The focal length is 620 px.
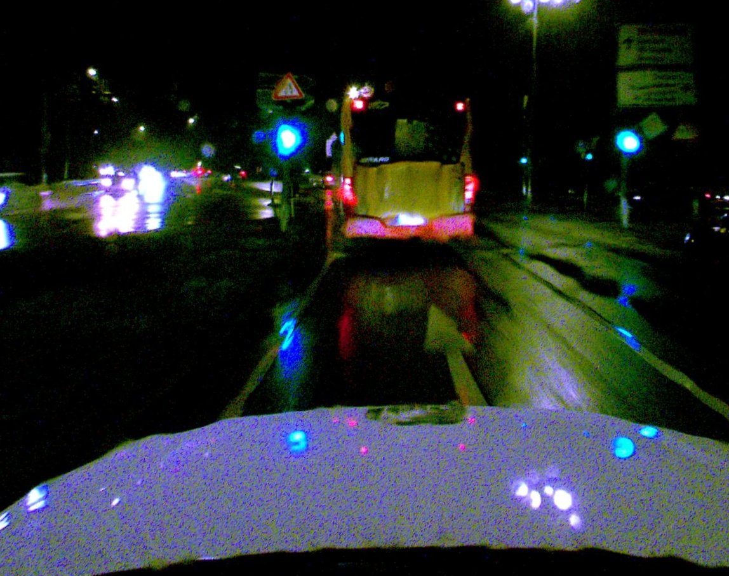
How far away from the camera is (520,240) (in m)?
13.7

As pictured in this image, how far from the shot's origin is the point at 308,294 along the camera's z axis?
820 centimetres

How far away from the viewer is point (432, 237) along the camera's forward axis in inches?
442

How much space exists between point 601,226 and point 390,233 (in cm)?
854

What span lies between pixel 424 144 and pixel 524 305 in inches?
188

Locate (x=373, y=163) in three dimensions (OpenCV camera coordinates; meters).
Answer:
(0.16, -2.19, 10.93)

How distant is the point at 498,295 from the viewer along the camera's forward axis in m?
7.81

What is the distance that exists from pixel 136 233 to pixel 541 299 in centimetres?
884

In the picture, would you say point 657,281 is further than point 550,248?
No

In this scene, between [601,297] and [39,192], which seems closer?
[601,297]

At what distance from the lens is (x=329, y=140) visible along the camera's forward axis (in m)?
56.4

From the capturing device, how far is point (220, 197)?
20.8ft

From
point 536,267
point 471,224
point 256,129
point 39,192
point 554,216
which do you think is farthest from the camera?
point 39,192

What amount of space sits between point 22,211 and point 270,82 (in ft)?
40.8

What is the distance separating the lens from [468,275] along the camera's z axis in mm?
11323

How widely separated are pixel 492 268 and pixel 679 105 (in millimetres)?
10189

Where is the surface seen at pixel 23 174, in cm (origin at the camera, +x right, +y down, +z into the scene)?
(-1267, -419, 2353)

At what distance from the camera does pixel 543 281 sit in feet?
28.0

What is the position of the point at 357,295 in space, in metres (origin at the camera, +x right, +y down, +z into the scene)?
(-0.10, 0.13, 11.24)

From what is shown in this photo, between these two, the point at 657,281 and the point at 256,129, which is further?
the point at 256,129

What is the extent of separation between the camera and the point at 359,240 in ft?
36.7

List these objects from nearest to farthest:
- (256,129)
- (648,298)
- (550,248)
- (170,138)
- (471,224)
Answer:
1. (170,138)
2. (648,298)
3. (471,224)
4. (550,248)
5. (256,129)

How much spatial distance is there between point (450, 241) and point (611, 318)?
5125 millimetres
